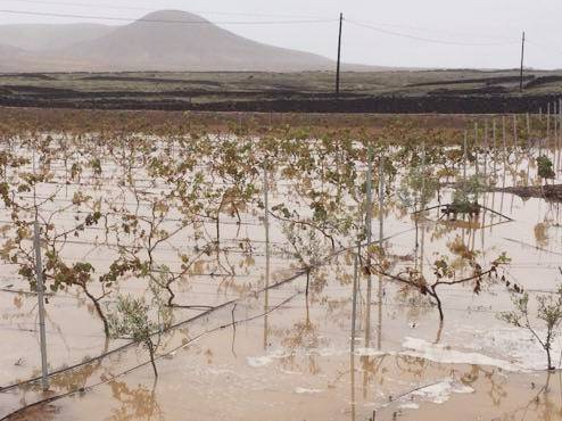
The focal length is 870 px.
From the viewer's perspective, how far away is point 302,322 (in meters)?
9.40

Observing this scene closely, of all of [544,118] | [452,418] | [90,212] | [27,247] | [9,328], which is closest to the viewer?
[452,418]

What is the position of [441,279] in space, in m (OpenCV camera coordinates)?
(2.03, 0.88, 11.25)

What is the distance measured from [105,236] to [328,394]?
688 centimetres

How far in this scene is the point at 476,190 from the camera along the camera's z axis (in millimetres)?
16460

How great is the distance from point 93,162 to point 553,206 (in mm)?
10194

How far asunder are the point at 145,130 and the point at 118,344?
23333 mm

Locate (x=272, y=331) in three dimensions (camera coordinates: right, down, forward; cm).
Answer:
(-10, 127, 908)

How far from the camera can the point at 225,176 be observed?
64.1ft

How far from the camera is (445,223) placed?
15.5 metres

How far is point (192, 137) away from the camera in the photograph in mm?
26434

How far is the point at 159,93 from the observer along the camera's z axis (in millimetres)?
46502

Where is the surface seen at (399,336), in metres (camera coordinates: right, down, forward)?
(1.21, 1.29, 9.03)

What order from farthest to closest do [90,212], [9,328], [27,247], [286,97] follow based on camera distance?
[286,97]
[90,212]
[27,247]
[9,328]

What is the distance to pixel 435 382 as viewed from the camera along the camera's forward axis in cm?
774

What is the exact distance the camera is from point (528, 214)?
16.4 meters

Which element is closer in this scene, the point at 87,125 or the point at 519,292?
the point at 519,292

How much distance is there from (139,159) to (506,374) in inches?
653

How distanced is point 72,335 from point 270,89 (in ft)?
146

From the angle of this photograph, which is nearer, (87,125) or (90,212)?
(90,212)

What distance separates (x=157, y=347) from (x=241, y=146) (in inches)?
706

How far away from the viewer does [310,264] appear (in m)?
11.8
